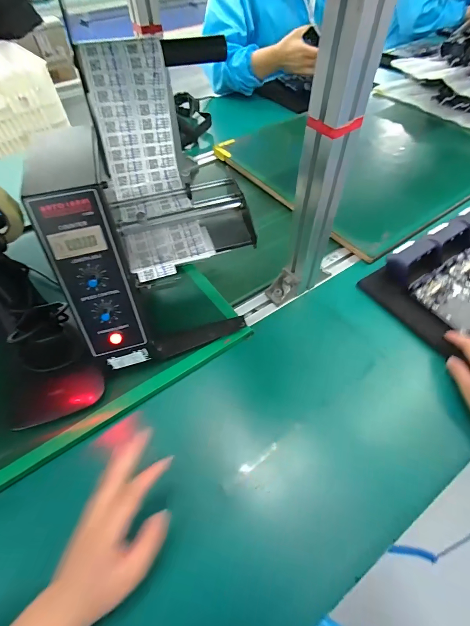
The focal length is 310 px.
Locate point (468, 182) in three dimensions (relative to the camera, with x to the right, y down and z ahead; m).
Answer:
(0.656, -0.367, 0.870)

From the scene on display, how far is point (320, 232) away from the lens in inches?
16.11

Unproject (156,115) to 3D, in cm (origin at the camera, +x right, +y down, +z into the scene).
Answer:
(-9.1, -22.8, 35.7)

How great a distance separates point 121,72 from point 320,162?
23.1 centimetres

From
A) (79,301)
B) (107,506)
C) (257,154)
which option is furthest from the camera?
(257,154)

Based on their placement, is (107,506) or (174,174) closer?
(107,506)

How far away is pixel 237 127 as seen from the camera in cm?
107.6

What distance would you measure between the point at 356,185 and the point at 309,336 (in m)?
0.803

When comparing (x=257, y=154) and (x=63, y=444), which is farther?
(x=257, y=154)

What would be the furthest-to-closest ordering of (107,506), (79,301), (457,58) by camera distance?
(457,58), (79,301), (107,506)

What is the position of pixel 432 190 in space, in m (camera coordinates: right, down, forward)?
(0.595, -0.369, 0.934)

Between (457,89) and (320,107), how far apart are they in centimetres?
83.9

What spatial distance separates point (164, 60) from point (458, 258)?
0.516 m

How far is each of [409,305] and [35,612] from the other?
1.784 ft

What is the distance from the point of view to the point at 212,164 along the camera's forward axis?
0.782m

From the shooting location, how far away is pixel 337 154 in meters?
0.323

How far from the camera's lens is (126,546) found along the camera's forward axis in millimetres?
261

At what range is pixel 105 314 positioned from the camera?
0.329m

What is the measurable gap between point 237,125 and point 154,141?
0.836 m

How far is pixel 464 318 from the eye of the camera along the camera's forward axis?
454 mm

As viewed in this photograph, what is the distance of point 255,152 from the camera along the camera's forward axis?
2.674 ft

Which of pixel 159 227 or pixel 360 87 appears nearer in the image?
pixel 360 87

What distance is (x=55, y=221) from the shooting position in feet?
0.964
